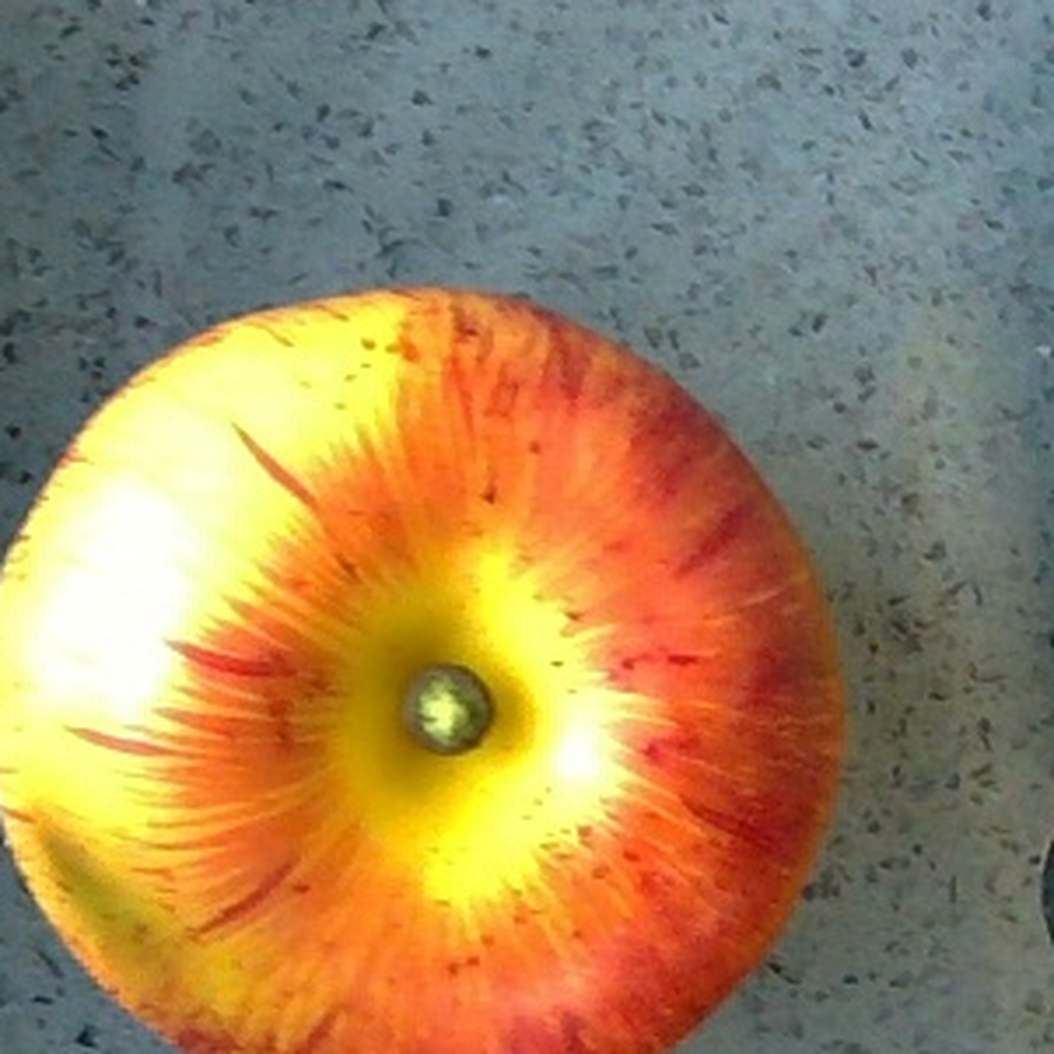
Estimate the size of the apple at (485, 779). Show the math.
Physical span ≈ 6.7 cm
Endpoints: (108, 402), (712, 1006)
Span in the image = sqrt((712 - 108)^2 + (1006 - 402)^2) = 854 px
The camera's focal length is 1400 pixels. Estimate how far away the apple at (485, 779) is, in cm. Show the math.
Depth = focal length * physical span / span in the image = 1400 * 6.7 / 854 = 11.0 cm
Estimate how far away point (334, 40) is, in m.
0.178
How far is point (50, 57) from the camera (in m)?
0.172
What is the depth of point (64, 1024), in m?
0.161
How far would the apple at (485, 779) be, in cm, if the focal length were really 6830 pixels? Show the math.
Depth = focal length * physical span / span in the image = 6830 * 6.7 / 854 = 53.6 cm
